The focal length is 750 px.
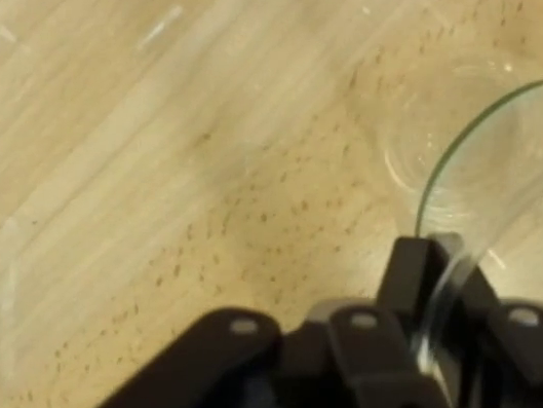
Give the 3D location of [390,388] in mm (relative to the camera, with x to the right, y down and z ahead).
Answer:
(16, 25, 99)

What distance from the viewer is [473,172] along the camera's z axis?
227 millimetres

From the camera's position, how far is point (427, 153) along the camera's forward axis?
9.15 inches

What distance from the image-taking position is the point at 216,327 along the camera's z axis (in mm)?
122

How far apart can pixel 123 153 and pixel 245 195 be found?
0.129ft

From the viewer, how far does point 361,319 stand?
12.6 centimetres

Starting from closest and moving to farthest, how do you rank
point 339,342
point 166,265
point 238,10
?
point 339,342 → point 238,10 → point 166,265

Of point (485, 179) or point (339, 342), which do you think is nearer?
point (339, 342)

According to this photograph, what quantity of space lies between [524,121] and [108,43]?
124mm

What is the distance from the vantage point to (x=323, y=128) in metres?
0.230

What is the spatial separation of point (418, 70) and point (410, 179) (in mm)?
33

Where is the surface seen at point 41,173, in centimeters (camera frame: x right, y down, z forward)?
(-7.0, -0.9, 23.7)

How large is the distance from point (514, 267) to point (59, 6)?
0.161 m

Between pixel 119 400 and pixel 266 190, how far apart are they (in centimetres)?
14.0

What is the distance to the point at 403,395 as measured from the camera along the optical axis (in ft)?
0.317

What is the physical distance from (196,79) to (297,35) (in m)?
0.032

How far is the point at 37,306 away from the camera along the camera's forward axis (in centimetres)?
25.1

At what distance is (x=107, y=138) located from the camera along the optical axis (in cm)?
23.3

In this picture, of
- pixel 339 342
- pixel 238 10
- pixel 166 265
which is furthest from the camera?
pixel 166 265

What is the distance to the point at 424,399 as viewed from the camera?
0.313 feet

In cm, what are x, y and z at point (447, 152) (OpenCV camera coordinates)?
(5.3, -1.5, 22.8)

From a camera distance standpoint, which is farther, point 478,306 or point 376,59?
point 376,59

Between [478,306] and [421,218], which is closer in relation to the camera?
[478,306]
